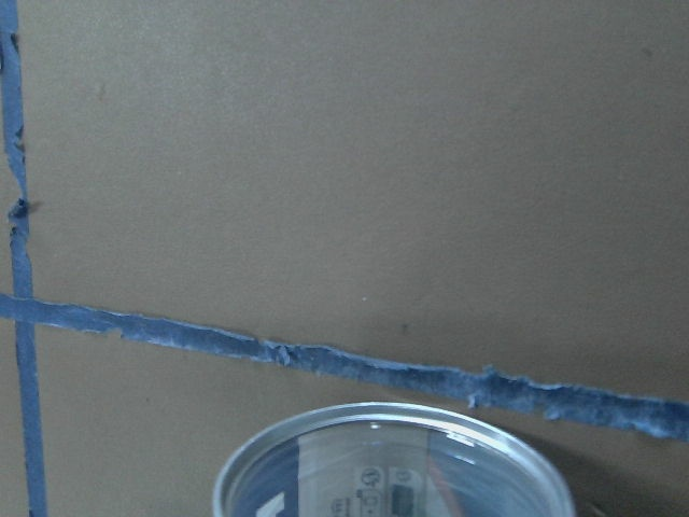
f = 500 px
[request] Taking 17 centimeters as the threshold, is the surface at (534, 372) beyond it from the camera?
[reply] no
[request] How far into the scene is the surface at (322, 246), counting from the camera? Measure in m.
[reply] 0.147
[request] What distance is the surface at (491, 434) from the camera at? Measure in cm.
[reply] 13.3
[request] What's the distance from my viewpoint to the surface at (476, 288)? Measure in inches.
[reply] 5.3
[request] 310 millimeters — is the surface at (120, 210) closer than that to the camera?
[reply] yes
